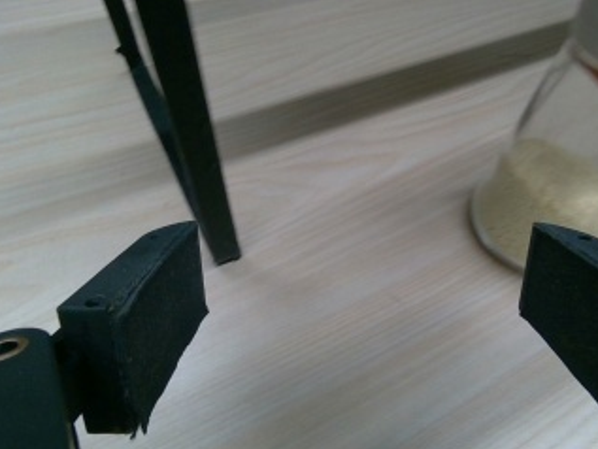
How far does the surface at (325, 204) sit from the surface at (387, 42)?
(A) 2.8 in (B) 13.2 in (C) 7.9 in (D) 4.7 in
C

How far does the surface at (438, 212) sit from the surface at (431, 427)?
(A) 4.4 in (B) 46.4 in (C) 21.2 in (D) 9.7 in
A

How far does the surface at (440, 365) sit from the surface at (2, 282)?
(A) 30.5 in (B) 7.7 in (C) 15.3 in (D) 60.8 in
B

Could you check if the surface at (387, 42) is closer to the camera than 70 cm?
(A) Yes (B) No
A

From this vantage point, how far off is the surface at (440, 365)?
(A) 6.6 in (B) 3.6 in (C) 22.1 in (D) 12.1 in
A

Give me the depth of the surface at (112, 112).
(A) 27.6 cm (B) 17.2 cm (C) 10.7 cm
A

